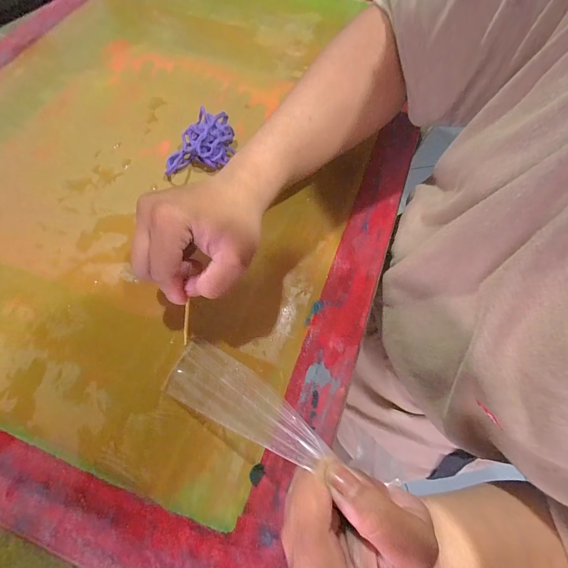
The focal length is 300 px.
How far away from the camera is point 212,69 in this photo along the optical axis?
366 millimetres

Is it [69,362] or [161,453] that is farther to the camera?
[69,362]

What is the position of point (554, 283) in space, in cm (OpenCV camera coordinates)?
(13.8, 0.0, 15.5)

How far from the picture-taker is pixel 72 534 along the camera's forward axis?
7.04 inches

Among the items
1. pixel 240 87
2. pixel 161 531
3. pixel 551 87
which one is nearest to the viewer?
pixel 551 87

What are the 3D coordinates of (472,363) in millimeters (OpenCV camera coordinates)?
(122, 52, 194)

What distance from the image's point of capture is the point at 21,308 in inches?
9.20

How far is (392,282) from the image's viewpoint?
258 mm

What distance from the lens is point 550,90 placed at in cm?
14.9

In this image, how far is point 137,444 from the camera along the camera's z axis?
7.87 inches

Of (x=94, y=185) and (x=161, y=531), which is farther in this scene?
(x=94, y=185)

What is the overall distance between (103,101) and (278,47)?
0.729 feet

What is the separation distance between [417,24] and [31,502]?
1.334ft

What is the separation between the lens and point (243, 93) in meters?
0.354

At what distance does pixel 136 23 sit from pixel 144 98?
0.151m

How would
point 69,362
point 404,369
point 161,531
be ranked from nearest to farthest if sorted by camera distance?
1. point 161,531
2. point 69,362
3. point 404,369

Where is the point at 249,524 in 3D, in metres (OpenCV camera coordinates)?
(-0.021, 0.147, 0.183)

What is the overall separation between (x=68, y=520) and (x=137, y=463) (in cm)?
4.6

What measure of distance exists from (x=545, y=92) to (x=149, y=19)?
1.581 feet

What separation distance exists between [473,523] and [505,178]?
0.713 feet

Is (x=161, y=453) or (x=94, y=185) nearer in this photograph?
(x=161, y=453)

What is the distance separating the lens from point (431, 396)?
0.847 feet

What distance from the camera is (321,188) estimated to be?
0.957 ft
